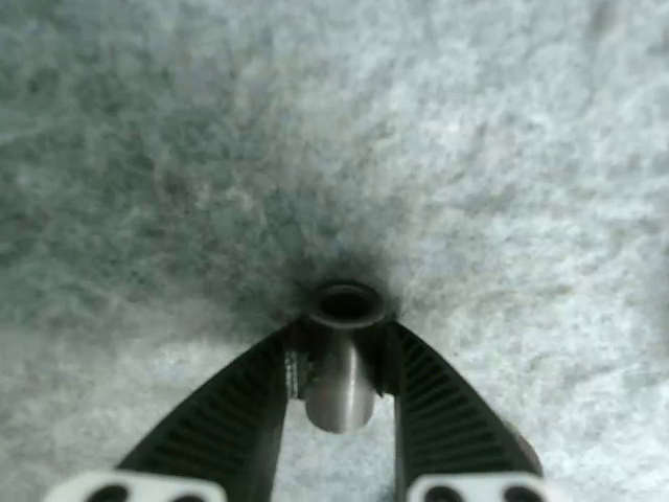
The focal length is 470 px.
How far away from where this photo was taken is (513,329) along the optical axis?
12.4 cm

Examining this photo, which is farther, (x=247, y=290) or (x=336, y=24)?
(x=247, y=290)

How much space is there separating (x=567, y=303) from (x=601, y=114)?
47 mm

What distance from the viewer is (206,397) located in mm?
95

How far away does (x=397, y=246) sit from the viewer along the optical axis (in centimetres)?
11.3

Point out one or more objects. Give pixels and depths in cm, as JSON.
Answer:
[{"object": "hollow dark metal sleeve", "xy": [337, 390], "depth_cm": 11.3}, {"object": "grey felt carpet", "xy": [157, 157], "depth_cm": 10.3}]

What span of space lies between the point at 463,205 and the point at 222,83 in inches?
2.30

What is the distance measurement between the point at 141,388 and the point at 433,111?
4.26 inches

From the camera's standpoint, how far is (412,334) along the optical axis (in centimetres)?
11.5

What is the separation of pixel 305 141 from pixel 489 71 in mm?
40

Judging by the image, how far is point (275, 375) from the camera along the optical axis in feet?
0.347

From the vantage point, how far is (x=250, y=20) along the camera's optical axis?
9.1 cm

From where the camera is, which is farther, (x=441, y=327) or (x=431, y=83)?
(x=441, y=327)

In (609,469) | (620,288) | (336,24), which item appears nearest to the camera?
(336,24)

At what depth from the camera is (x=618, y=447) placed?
0.144 meters

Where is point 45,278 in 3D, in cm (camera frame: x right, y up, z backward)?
(-7.5, -0.7, -11.7)

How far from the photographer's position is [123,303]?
12.1 cm

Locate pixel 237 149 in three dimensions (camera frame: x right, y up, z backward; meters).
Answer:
(-0.024, 0.022, -0.102)
